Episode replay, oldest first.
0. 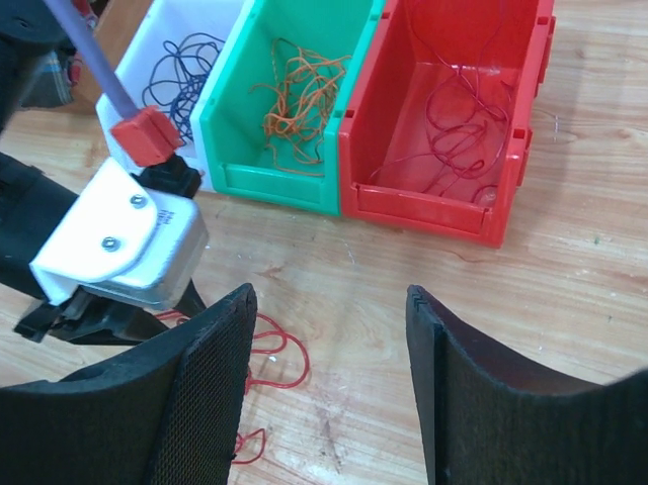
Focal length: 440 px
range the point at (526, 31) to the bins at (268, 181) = 9 in.
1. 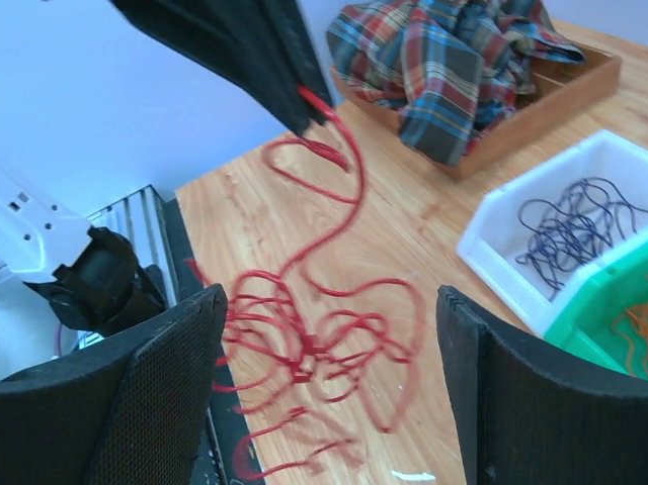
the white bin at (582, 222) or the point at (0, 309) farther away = The point at (0, 309).
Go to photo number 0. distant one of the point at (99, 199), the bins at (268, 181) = The bins at (268, 181).
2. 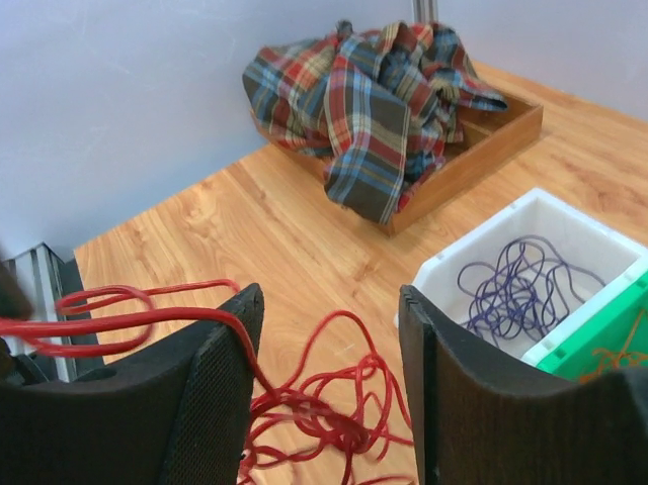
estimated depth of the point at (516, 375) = 3 in.
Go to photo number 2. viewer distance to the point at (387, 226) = 19 in.
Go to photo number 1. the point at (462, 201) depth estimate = 20 in.
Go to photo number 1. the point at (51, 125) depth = 26 in.
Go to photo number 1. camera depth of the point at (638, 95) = 21 in.
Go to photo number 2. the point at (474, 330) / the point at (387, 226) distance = 6 in.
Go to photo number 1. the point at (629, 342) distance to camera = 13 in.
